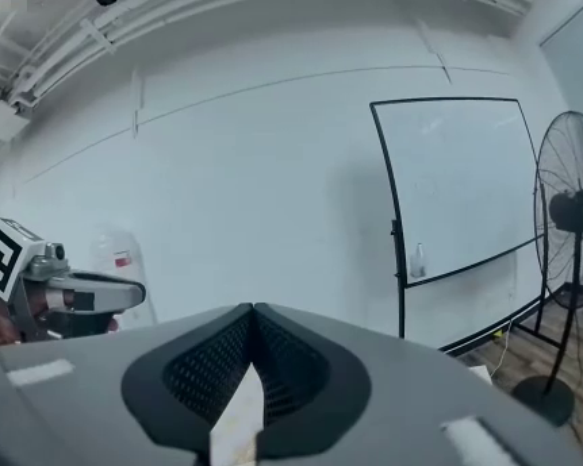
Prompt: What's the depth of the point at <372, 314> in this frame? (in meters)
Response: The distance between the lens and the point at <372, 314> is 1.216 meters.

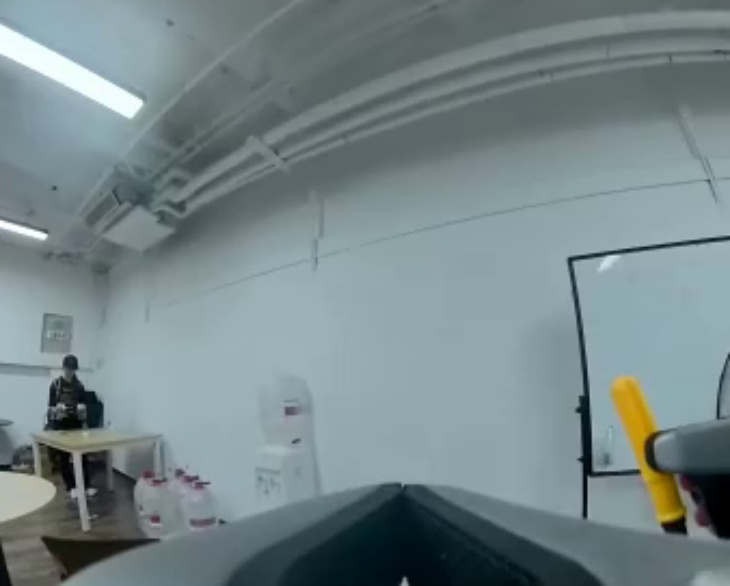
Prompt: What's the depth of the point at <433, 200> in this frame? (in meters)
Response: The distance between the lens and the point at <433, 200> is 1.897 meters.

